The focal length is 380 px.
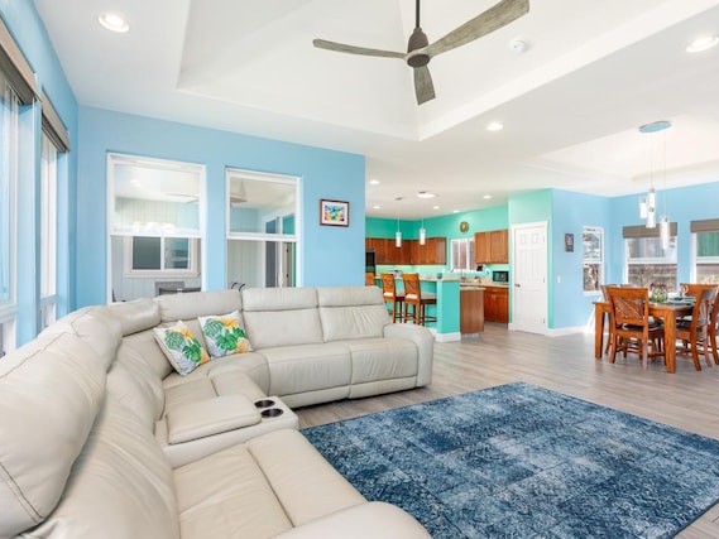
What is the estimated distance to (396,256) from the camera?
1099 centimetres

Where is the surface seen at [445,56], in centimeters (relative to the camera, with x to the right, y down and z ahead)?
(76, -189, 332)

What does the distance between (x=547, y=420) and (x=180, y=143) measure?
13.8ft

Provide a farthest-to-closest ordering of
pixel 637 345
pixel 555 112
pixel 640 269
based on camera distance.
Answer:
pixel 640 269
pixel 637 345
pixel 555 112

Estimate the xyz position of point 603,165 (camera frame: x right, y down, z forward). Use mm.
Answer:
(3864, -1640, 5928)

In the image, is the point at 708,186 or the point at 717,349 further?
the point at 708,186

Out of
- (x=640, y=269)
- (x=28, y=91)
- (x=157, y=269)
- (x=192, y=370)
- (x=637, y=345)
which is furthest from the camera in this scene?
(x=640, y=269)

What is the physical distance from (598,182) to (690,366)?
316 centimetres

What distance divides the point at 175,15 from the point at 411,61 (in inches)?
57.5

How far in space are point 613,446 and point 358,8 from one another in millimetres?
3754

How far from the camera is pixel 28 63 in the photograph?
2098 millimetres

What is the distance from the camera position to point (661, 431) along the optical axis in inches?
107

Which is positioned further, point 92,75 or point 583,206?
point 583,206

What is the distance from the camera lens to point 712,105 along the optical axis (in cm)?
333

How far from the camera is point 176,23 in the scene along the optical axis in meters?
2.34

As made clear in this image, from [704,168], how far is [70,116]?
7.86 meters

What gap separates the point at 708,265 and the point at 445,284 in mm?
4384

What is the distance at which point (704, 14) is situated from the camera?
2120 millimetres

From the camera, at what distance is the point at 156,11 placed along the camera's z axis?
2230mm

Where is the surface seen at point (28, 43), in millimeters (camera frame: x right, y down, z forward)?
(-1827, -1248, 2094)

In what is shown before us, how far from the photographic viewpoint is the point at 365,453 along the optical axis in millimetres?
2417

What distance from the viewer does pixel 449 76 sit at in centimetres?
349

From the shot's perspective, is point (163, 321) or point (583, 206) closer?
point (163, 321)
